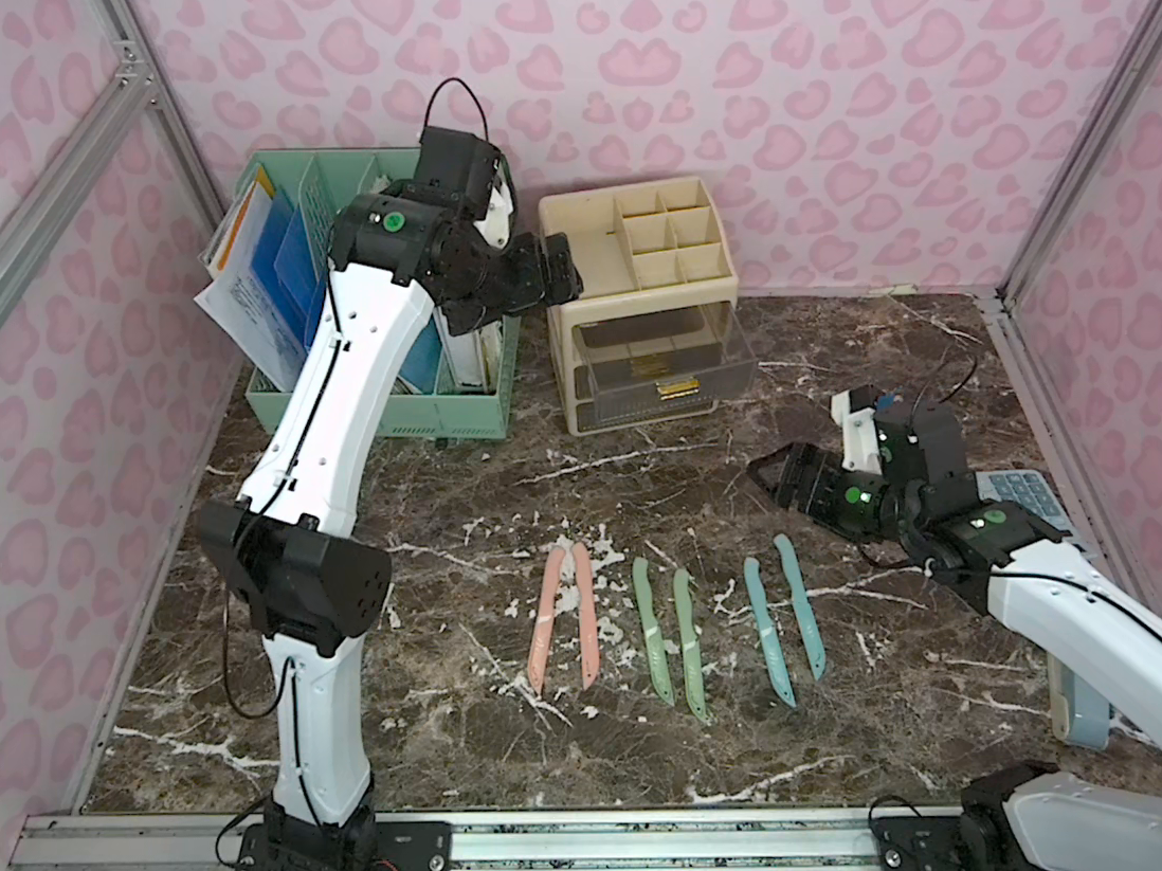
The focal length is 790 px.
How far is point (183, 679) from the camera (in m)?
0.869
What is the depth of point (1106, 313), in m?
1.071
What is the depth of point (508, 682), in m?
0.867
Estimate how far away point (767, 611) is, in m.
0.911
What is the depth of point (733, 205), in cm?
115.1
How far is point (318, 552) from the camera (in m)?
0.485
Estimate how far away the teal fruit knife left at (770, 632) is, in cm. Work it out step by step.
Physical span: about 16.3 cm
Edges: (750, 559), (789, 706)
Span in pixels = sqrt((789 - 750)^2 + (706 - 559)^2) = 152 px
Depth = focal length * physical span / span in pixels = 790 * 16.3 / 152 = 84.7 cm
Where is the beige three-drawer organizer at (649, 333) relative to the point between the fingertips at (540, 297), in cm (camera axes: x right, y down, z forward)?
12.3, 3.2, 15.3
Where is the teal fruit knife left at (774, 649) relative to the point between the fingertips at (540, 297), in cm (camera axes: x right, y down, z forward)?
25.6, 38.6, 6.1
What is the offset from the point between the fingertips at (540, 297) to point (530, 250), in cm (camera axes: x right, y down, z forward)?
-0.2, -3.5, -10.3
